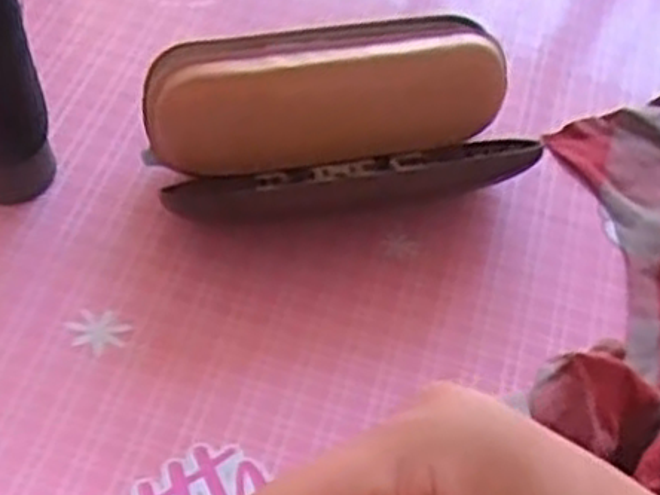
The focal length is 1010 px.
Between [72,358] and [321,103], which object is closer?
[72,358]

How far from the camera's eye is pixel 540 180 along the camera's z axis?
45.5 cm

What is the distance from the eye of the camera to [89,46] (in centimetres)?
47.8

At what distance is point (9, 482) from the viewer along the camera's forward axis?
0.346 meters

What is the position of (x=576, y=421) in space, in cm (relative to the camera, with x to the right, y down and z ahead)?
(7.9, 5.6, 32.6)

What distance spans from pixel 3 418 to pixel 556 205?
0.249 metres

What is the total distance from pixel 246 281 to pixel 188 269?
24 millimetres

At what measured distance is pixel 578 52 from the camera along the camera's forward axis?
51.3cm

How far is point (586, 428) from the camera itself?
326 millimetres

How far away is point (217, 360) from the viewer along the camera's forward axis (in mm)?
383

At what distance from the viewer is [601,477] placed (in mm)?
173

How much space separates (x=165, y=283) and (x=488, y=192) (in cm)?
14.8

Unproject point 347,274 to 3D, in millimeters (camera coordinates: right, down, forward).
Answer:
(7, 11, 417)

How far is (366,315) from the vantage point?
405 millimetres

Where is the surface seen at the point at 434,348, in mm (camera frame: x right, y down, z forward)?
(41, 40, 398)

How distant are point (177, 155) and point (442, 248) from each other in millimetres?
118

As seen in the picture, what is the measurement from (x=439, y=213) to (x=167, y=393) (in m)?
0.144

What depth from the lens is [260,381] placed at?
381mm

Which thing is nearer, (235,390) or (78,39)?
(235,390)

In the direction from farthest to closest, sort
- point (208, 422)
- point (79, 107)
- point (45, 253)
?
point (79, 107)
point (45, 253)
point (208, 422)

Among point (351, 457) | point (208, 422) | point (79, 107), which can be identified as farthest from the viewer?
point (79, 107)

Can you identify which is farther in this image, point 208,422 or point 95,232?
point 95,232

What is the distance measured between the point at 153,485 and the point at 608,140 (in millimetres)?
265
